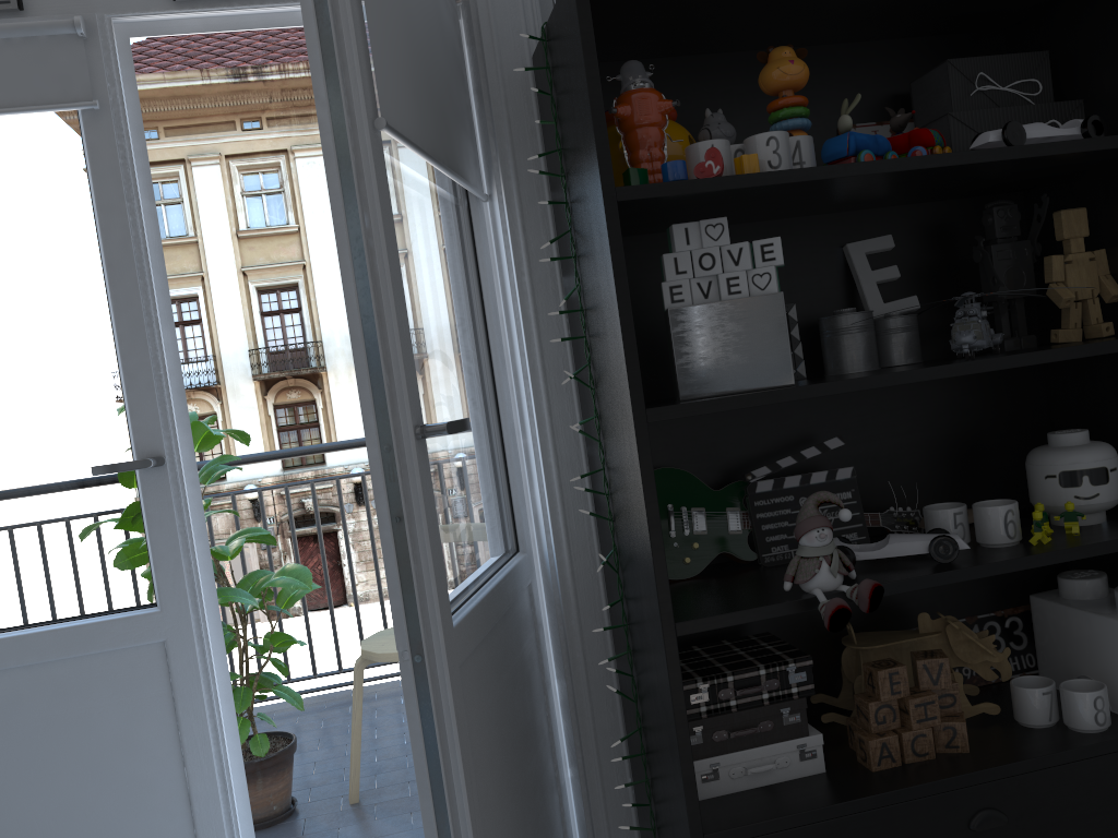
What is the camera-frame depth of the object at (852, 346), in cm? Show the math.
Opposite edges: (844, 308), (853, 375)
Physical span across the view ≈ 11.5 cm
Apparent span = √((853 - 844)² + (375 - 308)²) = 68 px
Focal length ≈ 970 px
Distance = focal length · physical span / apparent span = 970 · 11.5 / 68 = 164.0 cm
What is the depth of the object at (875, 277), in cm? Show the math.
Opposite edges: (868, 239), (894, 312)
Physical span across the view ≈ 13.9 cm
Apparent span = √((894 - 868)² + (312 - 239)²) = 77 px
Distance = focal length · physical span / apparent span = 970 · 13.9 / 77 = 175.1 cm
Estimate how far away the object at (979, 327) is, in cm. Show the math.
Opposite edges: (878, 354), (1078, 331)
Physical span across the view ≈ 33.0 cm
Apparent span = √((1078 - 878)² + (354 - 331)²) = 201 px
Distance = focal length · physical span / apparent span = 970 · 33.0 / 201 = 159.3 cm
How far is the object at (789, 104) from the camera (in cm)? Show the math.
Opposite edges: (786, 45), (794, 168)
Physical span across the view ≈ 18.9 cm
Apparent span = √((794 - 786)² + (168 - 45)²) = 123 px
Distance = focal length · physical span / apparent span = 970 · 18.9 / 123 = 149.0 cm
